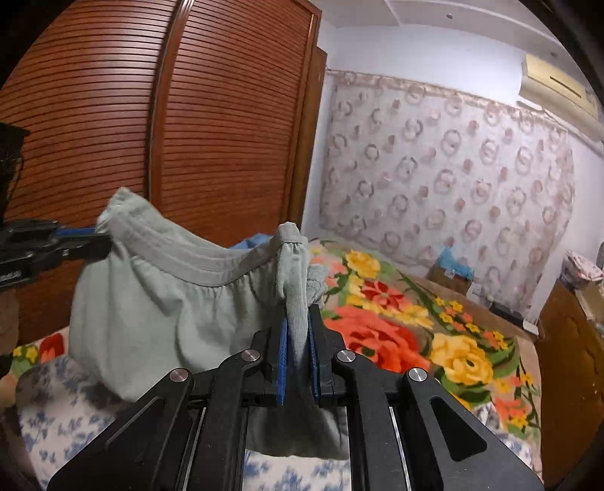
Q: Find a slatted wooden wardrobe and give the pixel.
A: [188, 132]
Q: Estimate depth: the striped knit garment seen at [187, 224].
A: No striped knit garment in view, so I can't say.
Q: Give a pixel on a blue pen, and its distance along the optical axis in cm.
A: No blue pen in view, so I can't say.
